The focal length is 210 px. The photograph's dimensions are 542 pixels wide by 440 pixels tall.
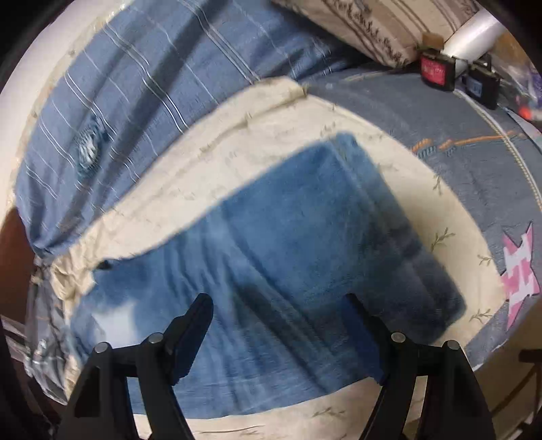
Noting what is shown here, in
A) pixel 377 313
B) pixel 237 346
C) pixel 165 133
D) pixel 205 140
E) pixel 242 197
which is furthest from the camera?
pixel 165 133

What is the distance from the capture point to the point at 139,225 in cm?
29.0

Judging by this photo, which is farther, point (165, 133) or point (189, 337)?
point (165, 133)

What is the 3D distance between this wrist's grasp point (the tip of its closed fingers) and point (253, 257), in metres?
0.04

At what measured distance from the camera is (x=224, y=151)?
0.768 feet

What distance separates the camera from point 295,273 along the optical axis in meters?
0.14

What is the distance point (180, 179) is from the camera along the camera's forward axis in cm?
27.2

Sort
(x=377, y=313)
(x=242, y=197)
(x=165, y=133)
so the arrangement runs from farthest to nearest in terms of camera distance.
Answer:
(x=165, y=133) → (x=242, y=197) → (x=377, y=313)

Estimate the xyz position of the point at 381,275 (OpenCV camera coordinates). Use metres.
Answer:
(0.068, 0.024, 0.119)

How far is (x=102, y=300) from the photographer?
0.23m

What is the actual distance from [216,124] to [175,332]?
0.947 feet

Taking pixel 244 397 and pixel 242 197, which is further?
pixel 242 197

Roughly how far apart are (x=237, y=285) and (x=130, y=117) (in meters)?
0.40

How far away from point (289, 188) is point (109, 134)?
43.3cm

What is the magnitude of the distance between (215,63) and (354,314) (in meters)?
0.42

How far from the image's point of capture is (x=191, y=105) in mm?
304

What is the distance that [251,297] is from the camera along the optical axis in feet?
0.48

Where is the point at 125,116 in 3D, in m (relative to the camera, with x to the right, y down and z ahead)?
(-0.299, -0.243, 0.284)

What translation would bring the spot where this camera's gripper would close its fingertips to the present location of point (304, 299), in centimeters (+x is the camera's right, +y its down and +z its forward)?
(1.9, 0.5, 0.5)

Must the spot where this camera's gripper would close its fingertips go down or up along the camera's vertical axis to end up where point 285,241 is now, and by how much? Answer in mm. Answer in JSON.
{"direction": "up", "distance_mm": 34}

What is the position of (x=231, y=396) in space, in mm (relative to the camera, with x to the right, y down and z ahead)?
(-33, 121, 122)

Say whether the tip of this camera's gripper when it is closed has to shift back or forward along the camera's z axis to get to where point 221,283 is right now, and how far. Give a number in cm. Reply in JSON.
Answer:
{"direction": "forward", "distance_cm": 2.8}

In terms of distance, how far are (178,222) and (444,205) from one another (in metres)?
0.27

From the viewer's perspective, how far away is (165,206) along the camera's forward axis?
0.27 m

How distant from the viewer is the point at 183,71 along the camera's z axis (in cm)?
27.1

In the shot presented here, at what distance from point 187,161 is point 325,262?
25.4 centimetres

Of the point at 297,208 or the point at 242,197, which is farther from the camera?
the point at 242,197
